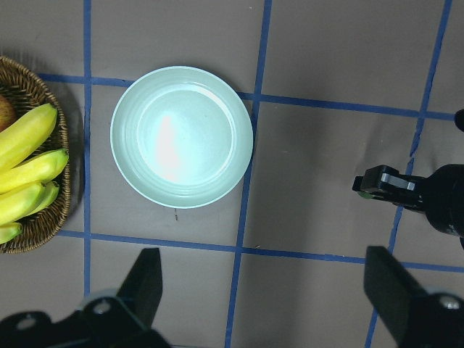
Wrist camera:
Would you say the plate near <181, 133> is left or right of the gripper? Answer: Left.
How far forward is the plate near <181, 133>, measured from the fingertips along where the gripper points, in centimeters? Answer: Roughly 33.0 cm.
